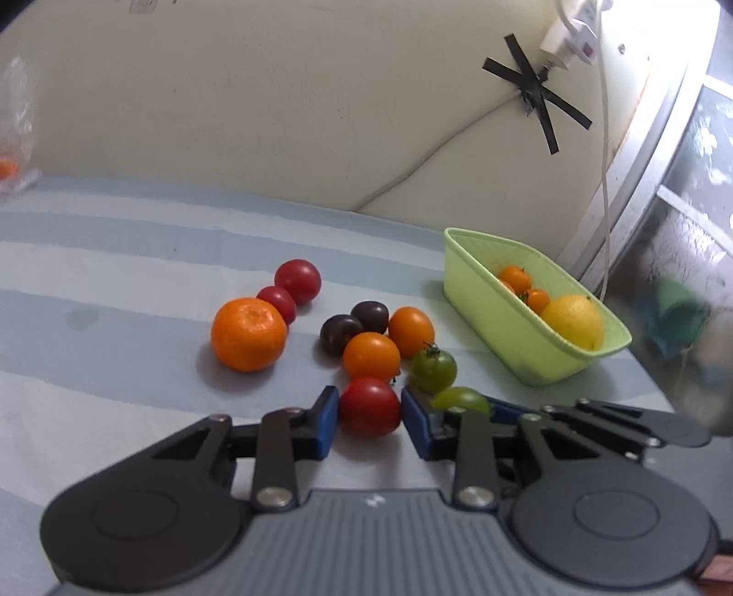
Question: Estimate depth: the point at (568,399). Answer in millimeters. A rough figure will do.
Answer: 246

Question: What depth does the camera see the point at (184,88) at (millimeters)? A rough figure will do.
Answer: 268

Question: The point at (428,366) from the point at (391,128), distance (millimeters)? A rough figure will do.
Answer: 316

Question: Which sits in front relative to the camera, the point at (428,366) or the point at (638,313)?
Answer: point at (428,366)

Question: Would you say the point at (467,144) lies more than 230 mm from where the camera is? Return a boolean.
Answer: True

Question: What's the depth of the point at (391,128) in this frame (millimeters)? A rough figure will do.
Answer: 373

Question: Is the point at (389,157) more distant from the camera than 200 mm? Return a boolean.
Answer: True

